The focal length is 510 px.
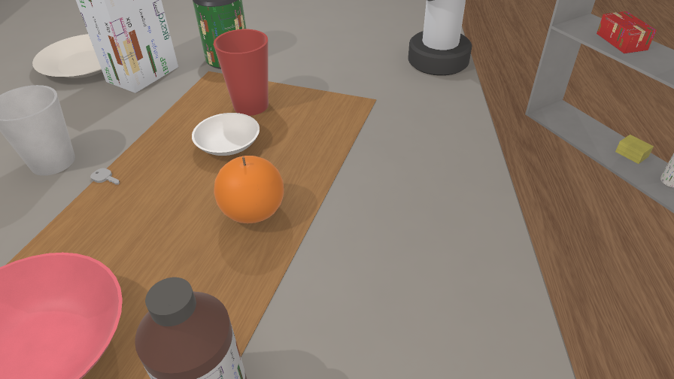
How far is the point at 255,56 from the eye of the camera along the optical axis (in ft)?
2.15

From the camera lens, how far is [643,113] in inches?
69.30

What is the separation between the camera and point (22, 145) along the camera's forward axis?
59.2 cm

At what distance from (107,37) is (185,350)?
0.55 m

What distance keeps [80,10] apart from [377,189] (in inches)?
19.56

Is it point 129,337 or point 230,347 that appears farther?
point 129,337

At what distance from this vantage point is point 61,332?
0.46 meters

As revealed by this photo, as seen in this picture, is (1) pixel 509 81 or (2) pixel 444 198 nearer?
(2) pixel 444 198

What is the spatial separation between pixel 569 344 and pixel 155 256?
3.134 ft

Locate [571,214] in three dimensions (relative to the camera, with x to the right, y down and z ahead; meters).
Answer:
(0.652, 0.070, 1.409)

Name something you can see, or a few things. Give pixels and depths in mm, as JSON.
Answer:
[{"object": "key", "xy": [103, 176], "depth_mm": 623}, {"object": "plate", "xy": [68, 59], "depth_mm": 849}, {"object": "cup", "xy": [37, 129], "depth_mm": 584}]

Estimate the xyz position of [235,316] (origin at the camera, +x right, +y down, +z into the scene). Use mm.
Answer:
(-95, 119, 474)

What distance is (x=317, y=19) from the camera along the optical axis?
952 millimetres

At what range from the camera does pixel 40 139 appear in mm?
594

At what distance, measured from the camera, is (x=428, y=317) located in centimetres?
47.1

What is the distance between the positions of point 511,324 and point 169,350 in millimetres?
301

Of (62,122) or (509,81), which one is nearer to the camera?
(62,122)

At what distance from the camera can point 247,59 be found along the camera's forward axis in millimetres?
652
